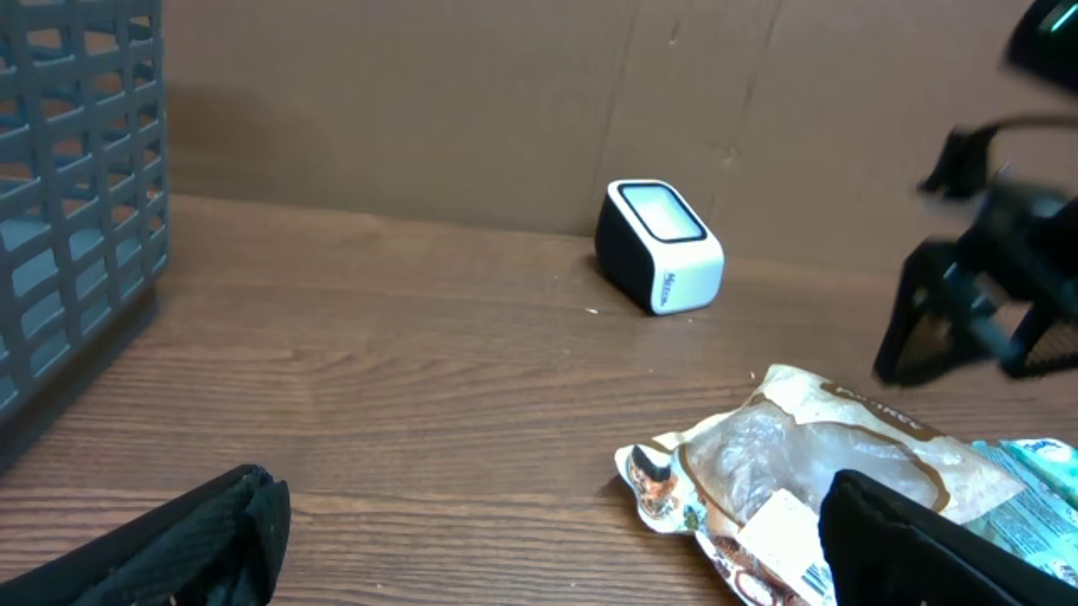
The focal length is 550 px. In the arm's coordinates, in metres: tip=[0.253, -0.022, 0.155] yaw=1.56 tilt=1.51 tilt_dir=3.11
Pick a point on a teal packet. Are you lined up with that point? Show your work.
Teal packet: pixel (1031, 527)
Spot straight below the gripper: below the image
Offset right in the image ≈ 0.318 m
Offset up in the image ≈ 0.144 m
Image right, in the arm's axes = (cos(yaw), sin(yaw)) = (cos(1.56), sin(1.56)) = (0.011, 1.000)
Image up, in the arm's axes = (-sin(yaw), cos(yaw)) = (-1.000, 0.011)
Move = offset right * image right + offset up * image up = 0.318 * (0.011, 1.000) + 0.144 * (-1.000, 0.011) = (-0.141, 0.320) m
New position = tip + move = (0.253, -0.022) + (-0.141, 0.320) = (0.112, 0.298) m
Distance to move = sqrt((-0.141)^2 + 0.320^2) = 0.350 m
Lined up (within 0.02 m)? 0.350 >= 0.02, so no
